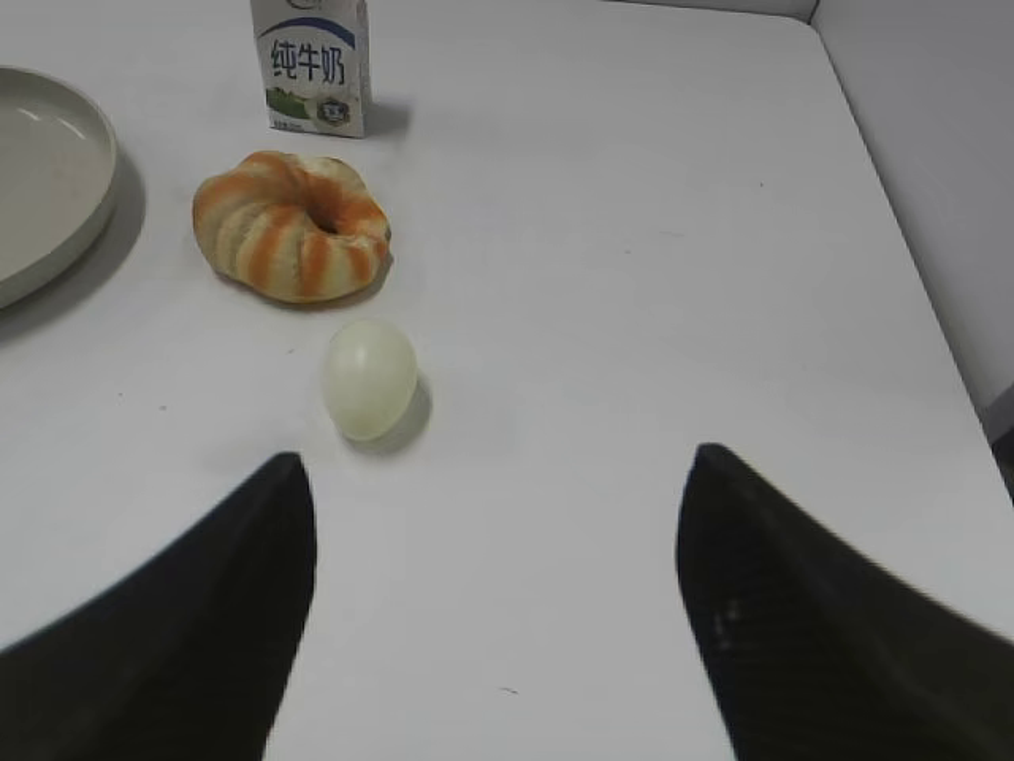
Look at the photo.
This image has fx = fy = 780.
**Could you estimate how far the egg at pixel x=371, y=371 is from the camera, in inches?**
13.8 inches.

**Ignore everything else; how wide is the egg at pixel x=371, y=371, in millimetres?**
43 millimetres.

